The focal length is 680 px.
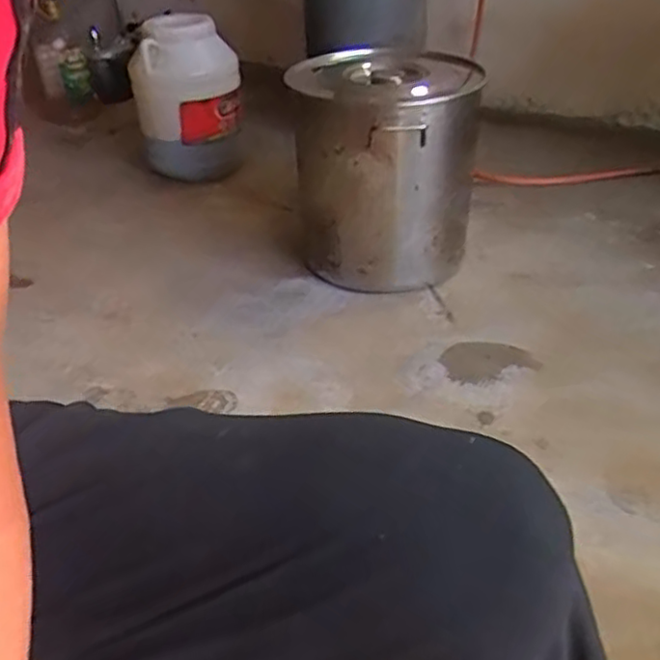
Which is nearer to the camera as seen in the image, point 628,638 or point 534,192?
point 628,638

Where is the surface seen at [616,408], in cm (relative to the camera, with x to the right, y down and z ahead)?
(43.3, 11.9, 102.9)

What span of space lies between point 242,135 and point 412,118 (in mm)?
695

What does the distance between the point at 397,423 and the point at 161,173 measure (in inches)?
54.90

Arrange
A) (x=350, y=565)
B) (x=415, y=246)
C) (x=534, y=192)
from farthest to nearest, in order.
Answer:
(x=534, y=192) → (x=415, y=246) → (x=350, y=565)

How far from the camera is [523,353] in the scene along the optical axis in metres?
1.108

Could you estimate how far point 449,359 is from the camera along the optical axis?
1126 millimetres

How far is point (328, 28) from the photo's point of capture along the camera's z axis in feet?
4.978

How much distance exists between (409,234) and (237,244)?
435mm

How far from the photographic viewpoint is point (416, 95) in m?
1.101

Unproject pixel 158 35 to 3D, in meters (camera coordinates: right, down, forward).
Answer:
(-0.360, -0.619, 1.427)

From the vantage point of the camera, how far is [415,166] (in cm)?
107.6

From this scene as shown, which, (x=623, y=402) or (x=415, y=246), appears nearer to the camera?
(x=623, y=402)

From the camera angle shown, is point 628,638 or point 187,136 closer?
point 628,638

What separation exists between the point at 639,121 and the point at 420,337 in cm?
143.1

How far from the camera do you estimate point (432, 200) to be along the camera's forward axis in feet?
3.672

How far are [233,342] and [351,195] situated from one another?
309 millimetres

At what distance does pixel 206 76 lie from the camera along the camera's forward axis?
1458mm

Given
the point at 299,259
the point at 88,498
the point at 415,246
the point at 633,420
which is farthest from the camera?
the point at 299,259

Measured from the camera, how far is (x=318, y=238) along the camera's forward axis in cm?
121.2

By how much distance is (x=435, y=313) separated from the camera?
1.205 m

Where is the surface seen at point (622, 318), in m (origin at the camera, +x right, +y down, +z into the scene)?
(0.544, -0.021, 1.262)

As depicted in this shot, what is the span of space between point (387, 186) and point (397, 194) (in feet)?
0.070
